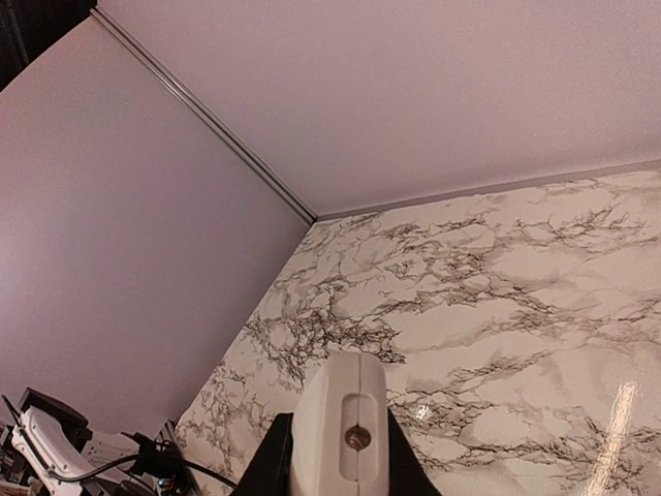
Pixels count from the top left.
Which object lies further away from the lens, the spot at pixel [153, 205] or the spot at pixel [244, 166]?

I think the spot at pixel [244, 166].

I'm trying to tell which is farther from the camera, the spot at pixel [567, 441] or the spot at pixel [235, 306].

The spot at pixel [235, 306].

Compute the depth of the spot at pixel [193, 149] in camera coordinates.

36.4 inches from the camera.

How far off is the spot at pixel [485, 261] from whoever took this picture?

I'd estimate 18.6 inches.

Camera distance of the spot at pixel [339, 370]?

Roughly 2.9 inches from the viewpoint.

How far is the spot at pixel [485, 261] located from the spot at pixel [153, 205]?

That's roughly 31.0 inches.

